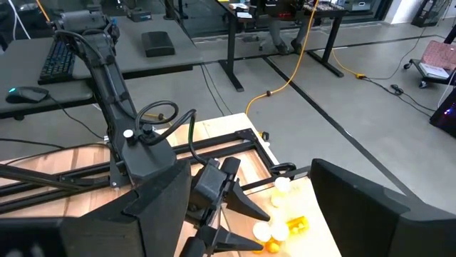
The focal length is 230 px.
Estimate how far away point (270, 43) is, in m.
3.501
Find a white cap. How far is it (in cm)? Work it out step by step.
Position in the image: (261, 229)
Opposite edges: (262, 222), (262, 241)
Size in pixels = 241 − 222 = 19 px
Physical size ≈ 2.6 cm
Distance = focal length × physical size / size in pixels = 230 × 2.6 / 19 = 31.5 cm
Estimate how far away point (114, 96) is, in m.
0.379
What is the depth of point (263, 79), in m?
2.795
